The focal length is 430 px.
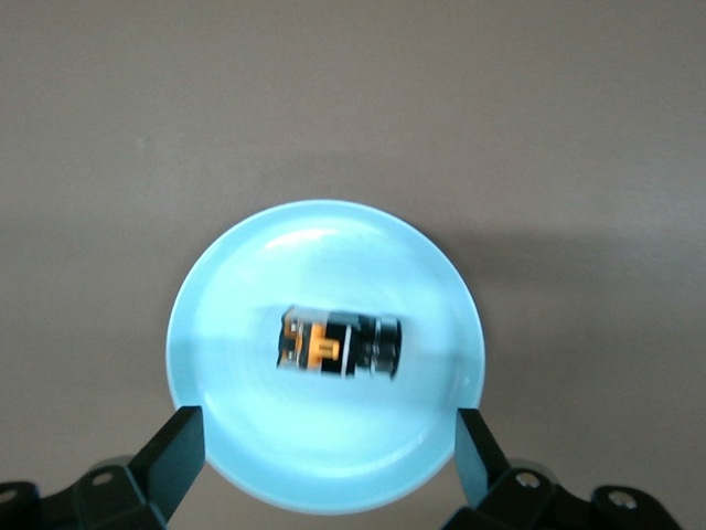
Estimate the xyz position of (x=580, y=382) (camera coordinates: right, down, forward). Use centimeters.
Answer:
(13.8, 7.0, 26.2)

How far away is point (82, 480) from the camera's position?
10.4 centimetres

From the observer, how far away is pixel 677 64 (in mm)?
243

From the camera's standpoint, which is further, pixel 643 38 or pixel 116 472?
pixel 643 38

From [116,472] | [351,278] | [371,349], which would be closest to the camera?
[116,472]

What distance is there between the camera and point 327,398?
26.3 centimetres

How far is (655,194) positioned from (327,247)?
0.644 feet

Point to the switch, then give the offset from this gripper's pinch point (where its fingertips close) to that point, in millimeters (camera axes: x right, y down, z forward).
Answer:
(340,341), offset (2, -24, 62)

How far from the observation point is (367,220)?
245 mm

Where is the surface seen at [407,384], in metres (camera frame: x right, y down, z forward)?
(0.031, 0.070, 0.260)

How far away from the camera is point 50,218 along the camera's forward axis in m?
0.266

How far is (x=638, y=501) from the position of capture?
9.4 centimetres

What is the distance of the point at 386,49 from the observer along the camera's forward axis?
0.248 meters

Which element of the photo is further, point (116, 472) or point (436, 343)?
point (436, 343)

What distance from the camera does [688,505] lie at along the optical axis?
26.7 centimetres

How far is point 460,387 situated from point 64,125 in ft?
0.947

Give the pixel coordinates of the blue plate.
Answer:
(222, 330)

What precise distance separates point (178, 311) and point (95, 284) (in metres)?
0.064

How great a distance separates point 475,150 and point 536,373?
14.1 centimetres
